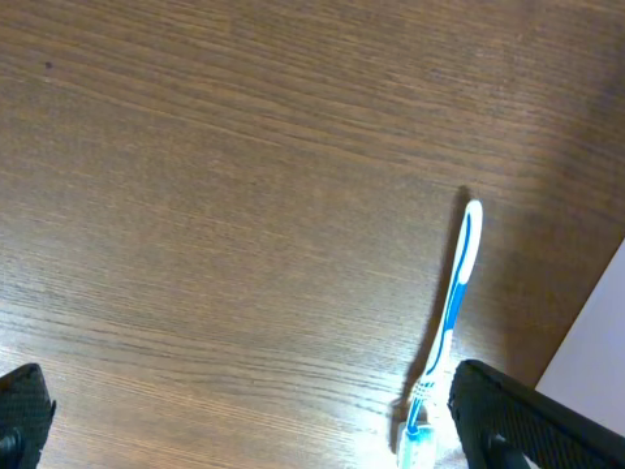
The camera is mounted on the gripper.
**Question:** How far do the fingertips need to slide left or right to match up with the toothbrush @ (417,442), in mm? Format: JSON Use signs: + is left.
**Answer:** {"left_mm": -109}

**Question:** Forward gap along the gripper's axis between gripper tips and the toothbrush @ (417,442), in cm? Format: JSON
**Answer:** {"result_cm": 12.1}

